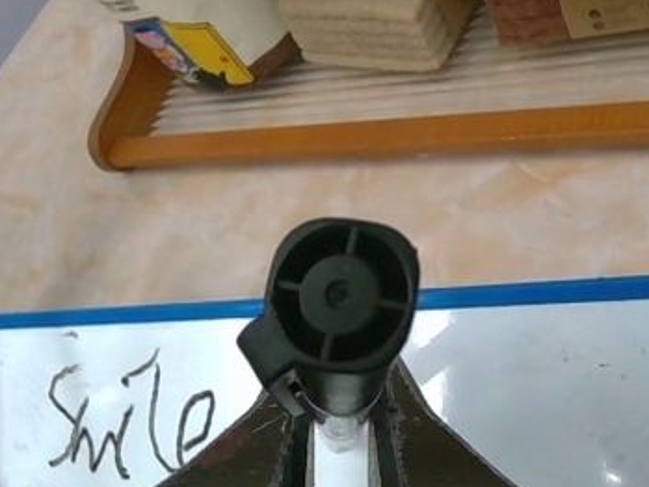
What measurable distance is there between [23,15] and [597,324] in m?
0.764

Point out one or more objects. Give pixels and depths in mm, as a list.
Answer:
- black marker (343, 298): 77 mm
- whiteboard (629, 389): 177 mm

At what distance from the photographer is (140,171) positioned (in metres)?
0.536

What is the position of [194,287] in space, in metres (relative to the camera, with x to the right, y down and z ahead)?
(-0.079, 0.027, 0.451)

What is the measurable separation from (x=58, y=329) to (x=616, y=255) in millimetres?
243

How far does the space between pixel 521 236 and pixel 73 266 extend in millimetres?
313

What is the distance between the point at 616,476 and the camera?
0.180 metres

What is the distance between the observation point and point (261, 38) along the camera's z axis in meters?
0.468

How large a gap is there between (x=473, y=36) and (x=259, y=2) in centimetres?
13.2

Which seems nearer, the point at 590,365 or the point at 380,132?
the point at 590,365

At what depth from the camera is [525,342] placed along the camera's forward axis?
0.188 metres

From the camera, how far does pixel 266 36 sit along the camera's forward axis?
0.468m

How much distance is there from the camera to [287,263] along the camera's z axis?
77 mm

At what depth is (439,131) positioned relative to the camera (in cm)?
39.6

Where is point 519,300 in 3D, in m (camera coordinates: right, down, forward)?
(0.051, 0.015, 0.189)

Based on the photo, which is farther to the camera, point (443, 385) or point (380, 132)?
point (380, 132)

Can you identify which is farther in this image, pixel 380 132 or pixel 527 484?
pixel 380 132

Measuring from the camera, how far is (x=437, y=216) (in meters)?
0.393
